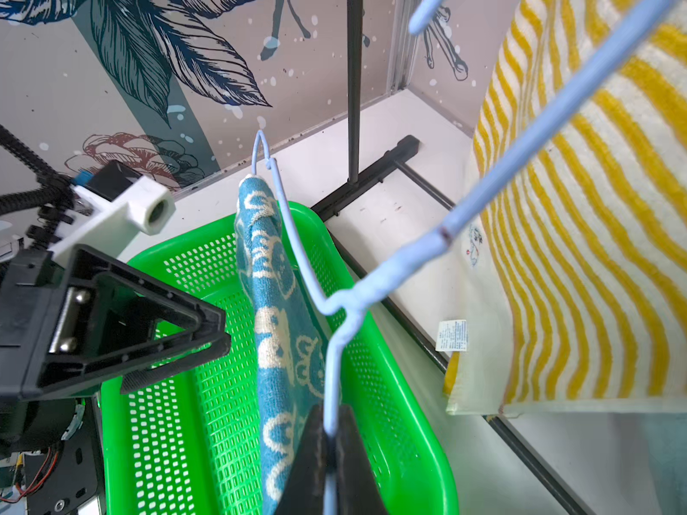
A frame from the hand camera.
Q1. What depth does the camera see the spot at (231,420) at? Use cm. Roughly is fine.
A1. ~34 centimetres

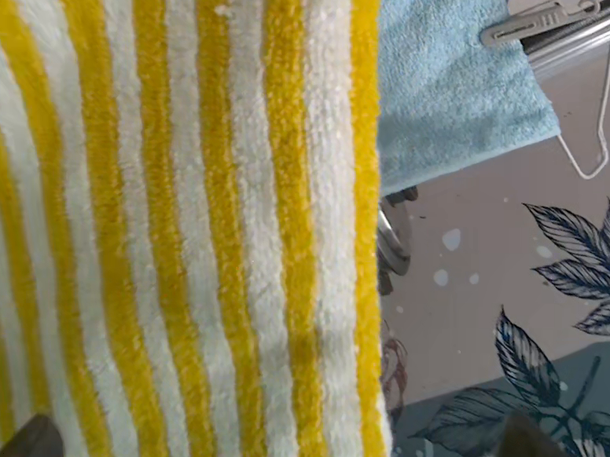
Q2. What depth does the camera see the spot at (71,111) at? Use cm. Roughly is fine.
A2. ~11 centimetres

